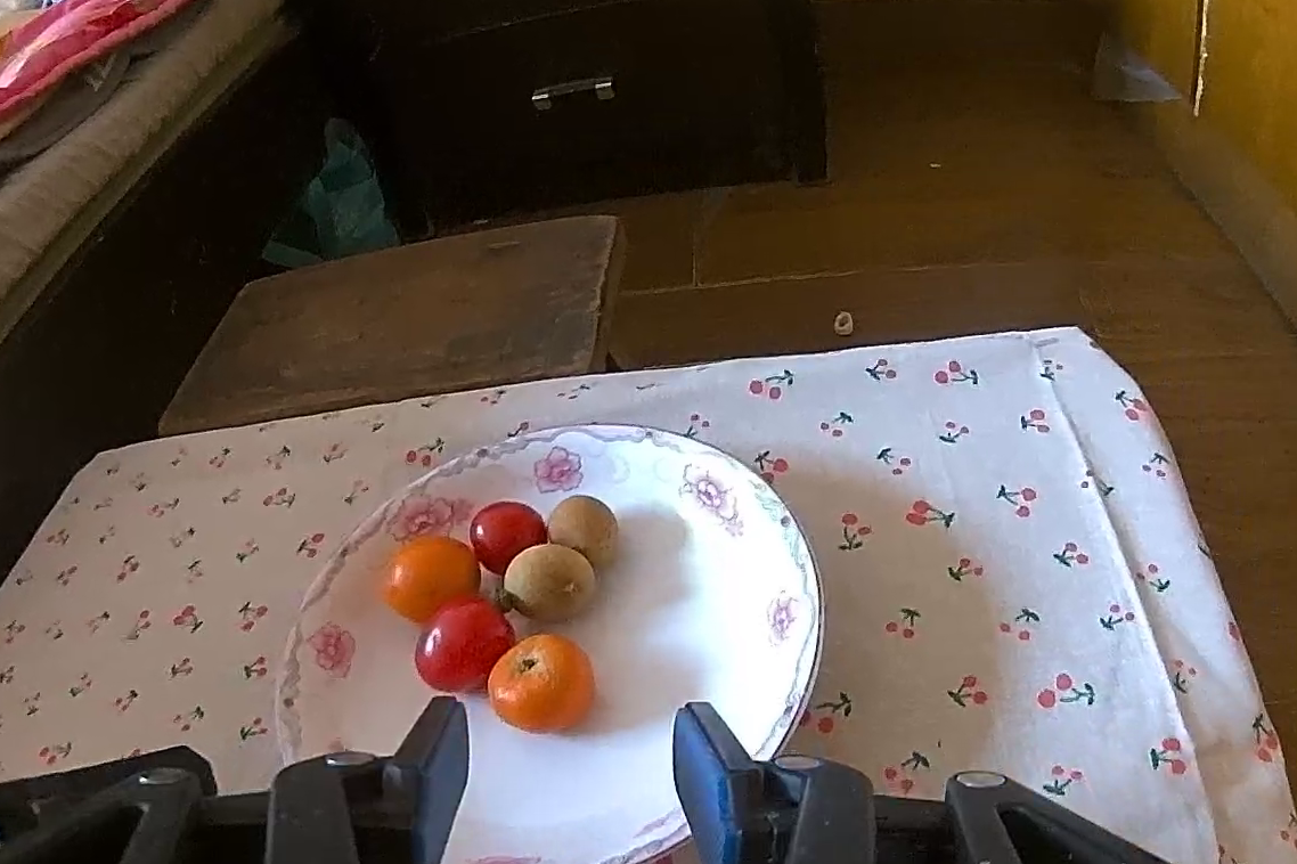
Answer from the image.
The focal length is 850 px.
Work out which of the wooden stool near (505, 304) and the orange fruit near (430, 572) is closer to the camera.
The orange fruit.
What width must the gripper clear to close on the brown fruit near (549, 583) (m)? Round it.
0.03 m.
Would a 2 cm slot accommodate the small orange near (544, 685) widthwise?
Nope.
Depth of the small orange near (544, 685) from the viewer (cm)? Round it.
27 cm.
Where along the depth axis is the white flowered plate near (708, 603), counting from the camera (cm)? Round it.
29 cm.
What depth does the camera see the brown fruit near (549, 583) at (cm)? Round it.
29 cm.
